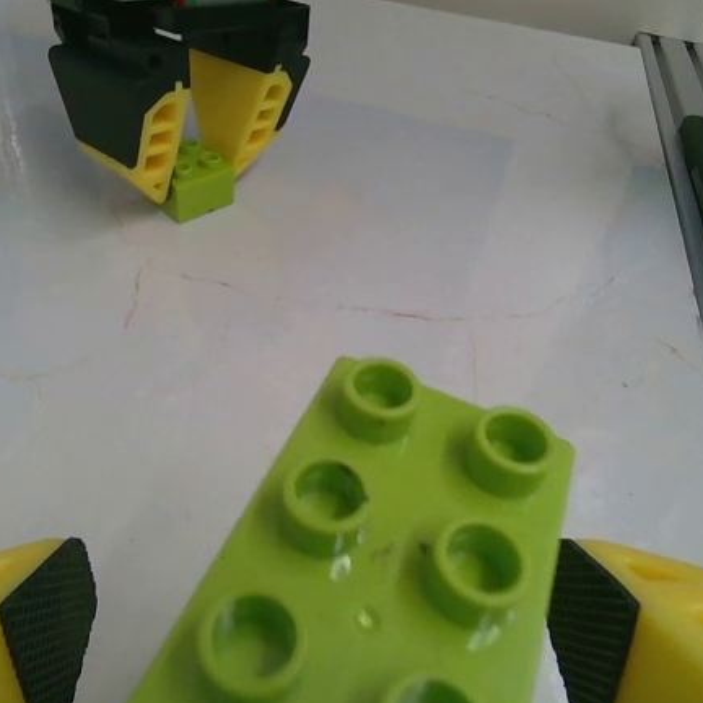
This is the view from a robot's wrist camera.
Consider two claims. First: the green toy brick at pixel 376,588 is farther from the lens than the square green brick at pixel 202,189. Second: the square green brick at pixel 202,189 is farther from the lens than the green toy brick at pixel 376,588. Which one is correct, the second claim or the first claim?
The second claim.
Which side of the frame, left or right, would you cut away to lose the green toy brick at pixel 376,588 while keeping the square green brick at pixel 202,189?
Right.
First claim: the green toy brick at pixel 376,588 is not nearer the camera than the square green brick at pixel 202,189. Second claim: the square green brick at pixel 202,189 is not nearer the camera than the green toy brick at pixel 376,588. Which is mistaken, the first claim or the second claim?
The first claim.
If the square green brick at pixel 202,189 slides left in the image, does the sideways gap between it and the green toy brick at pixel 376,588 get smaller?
No.
